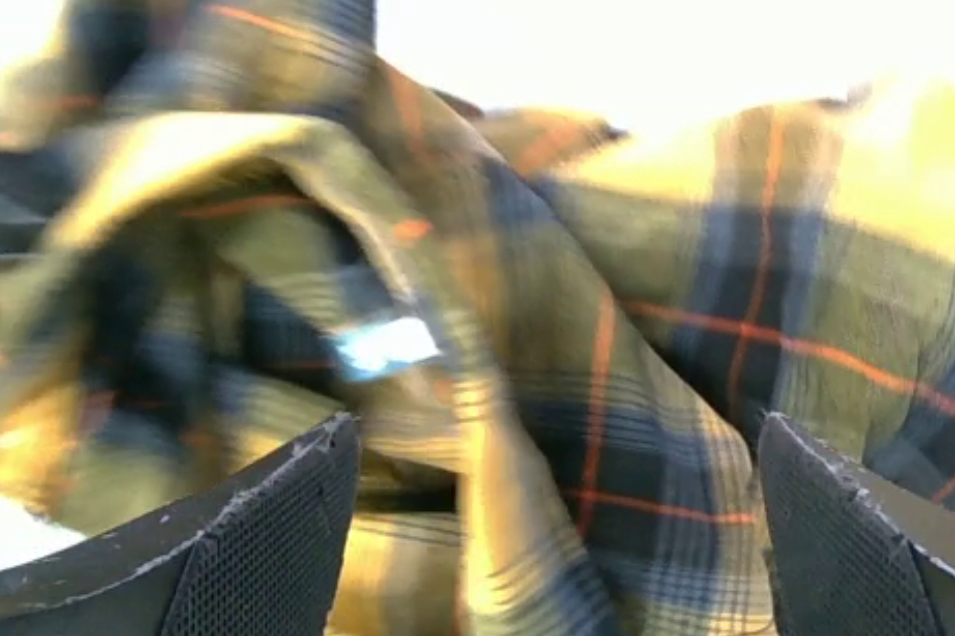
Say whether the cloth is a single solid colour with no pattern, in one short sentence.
No, it has a plaid pattern.

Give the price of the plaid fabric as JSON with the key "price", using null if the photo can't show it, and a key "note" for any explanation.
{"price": null, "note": "The photo can't show what the fabric cost."}

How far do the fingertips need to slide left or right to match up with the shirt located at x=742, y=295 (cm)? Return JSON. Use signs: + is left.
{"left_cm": -6}

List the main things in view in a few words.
Crumpled plaid cloth, two dark gripper fingers

